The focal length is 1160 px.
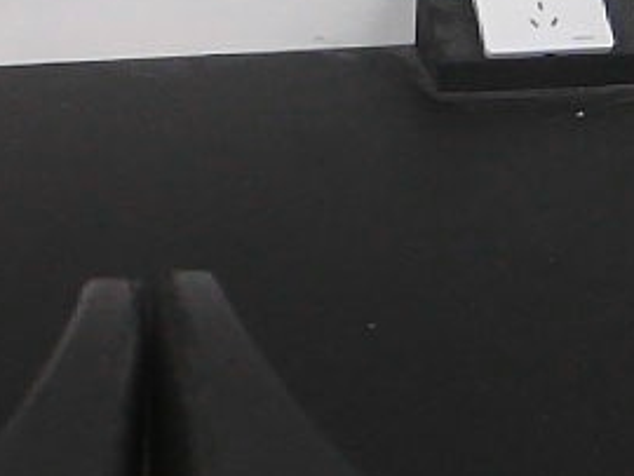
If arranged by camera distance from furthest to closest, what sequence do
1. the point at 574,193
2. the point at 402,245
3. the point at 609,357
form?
the point at 574,193 → the point at 402,245 → the point at 609,357

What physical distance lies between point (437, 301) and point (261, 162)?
17.0 cm

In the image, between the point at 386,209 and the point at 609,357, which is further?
the point at 386,209

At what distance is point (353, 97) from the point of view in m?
0.81

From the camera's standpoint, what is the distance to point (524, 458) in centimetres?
51.6

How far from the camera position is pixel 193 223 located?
66.5 cm

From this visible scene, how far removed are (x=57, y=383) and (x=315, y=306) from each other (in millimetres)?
509

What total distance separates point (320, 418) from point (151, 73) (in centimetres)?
38.4

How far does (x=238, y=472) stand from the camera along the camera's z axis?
83 mm

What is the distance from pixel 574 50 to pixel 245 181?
0.25m

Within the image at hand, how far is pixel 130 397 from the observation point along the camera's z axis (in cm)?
9.3

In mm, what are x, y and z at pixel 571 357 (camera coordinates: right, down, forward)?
(115, 53, 571)

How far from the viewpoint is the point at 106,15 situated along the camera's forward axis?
0.85m

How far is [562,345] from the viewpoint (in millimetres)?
580

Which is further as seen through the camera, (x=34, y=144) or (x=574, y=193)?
(x=34, y=144)

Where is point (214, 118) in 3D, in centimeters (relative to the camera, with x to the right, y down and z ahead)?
(-6.8, -8.0, 77.9)

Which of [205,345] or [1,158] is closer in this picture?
[205,345]

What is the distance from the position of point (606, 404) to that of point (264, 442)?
0.48 metres

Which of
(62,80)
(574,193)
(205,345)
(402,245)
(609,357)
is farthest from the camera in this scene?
(62,80)

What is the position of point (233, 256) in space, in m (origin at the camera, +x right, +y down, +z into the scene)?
(-0.045, 0.010, 0.637)

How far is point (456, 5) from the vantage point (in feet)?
2.69

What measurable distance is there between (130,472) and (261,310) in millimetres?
510

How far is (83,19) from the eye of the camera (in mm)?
847
